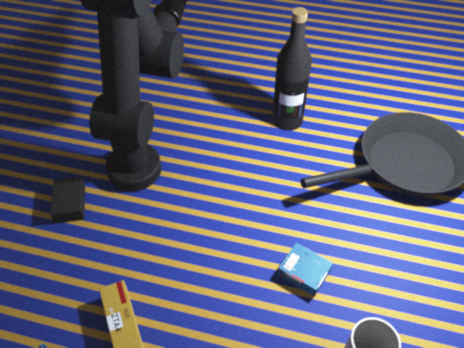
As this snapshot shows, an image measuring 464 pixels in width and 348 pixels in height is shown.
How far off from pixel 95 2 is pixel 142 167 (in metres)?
0.364

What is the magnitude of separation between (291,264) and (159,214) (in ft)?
0.977

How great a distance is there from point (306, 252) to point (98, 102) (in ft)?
1.626

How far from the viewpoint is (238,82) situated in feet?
4.302

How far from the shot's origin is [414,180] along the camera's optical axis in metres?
1.094

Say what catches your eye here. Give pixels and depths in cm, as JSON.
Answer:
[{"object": "bottle", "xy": [292, 76], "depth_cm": 106.9}]

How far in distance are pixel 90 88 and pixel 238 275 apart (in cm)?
66.2

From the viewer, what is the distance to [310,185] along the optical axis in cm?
101.0

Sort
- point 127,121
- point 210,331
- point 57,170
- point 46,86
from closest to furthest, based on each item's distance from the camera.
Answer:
1. point 210,331
2. point 127,121
3. point 57,170
4. point 46,86

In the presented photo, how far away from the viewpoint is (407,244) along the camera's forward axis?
996mm

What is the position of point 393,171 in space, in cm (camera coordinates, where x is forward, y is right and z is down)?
(111.1, 36.1, -0.6)

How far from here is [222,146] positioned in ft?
3.825

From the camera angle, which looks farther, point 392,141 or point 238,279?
point 392,141

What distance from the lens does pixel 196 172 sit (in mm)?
1116

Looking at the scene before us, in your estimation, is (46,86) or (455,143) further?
(46,86)

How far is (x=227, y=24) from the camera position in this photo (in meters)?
1.478

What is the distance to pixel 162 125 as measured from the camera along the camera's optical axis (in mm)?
1211

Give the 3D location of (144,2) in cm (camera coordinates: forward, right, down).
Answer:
(86.9, -15.3, -30.0)
